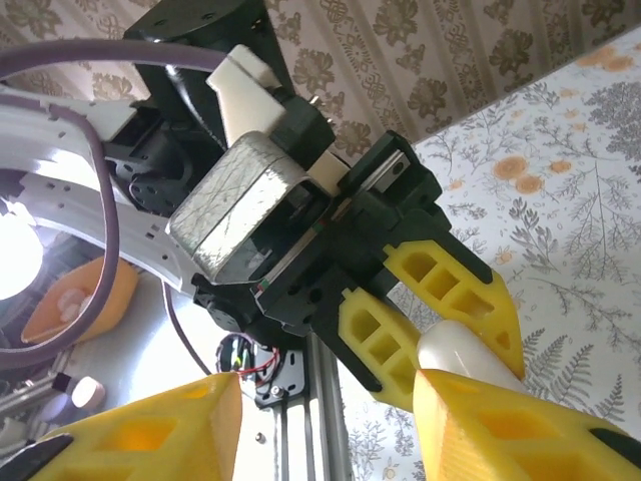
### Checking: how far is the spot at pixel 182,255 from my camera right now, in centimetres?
39.2 cm

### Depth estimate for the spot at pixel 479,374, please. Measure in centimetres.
11.7 cm

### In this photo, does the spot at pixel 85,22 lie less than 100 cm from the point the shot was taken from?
yep

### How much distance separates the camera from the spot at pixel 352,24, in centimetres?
57.1 cm

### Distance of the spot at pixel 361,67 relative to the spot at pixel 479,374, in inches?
23.1 in

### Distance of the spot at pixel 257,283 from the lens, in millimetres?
173 mm

